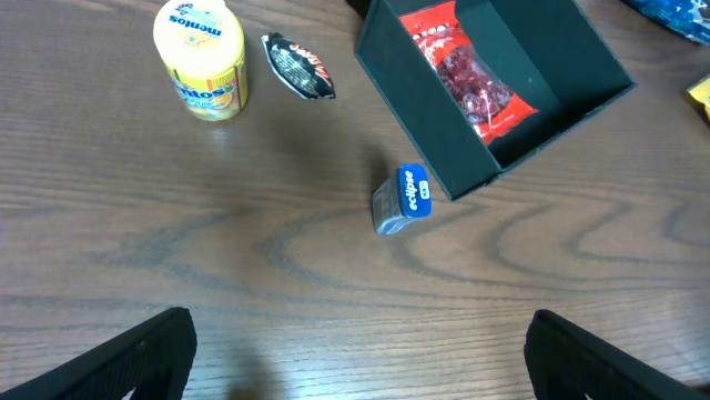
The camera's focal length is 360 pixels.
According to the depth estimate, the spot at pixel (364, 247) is 13 inches from the camera.
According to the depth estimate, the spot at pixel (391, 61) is 13 inches from the camera.
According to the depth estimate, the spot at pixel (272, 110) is 13 inches from the camera.
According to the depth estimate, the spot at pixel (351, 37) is 15 inches from the camera.
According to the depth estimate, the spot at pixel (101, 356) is 3 inches from the camera.
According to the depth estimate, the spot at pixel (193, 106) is 11 inches from the camera.
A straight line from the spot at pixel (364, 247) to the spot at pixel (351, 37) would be 8 inches long.
